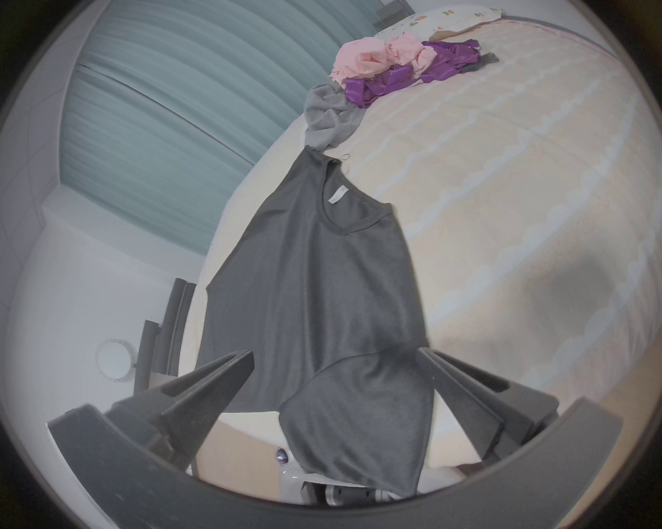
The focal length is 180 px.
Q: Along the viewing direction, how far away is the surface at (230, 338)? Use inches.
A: 12.9 inches.
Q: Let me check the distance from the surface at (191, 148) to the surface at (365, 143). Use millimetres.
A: 1806 millimetres.
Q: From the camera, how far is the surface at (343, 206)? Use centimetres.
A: 23.8 centimetres.
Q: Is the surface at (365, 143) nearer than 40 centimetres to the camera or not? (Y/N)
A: Y.
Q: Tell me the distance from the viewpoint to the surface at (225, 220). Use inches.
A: 39.7 inches.
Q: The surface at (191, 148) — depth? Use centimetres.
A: 117.5 centimetres.
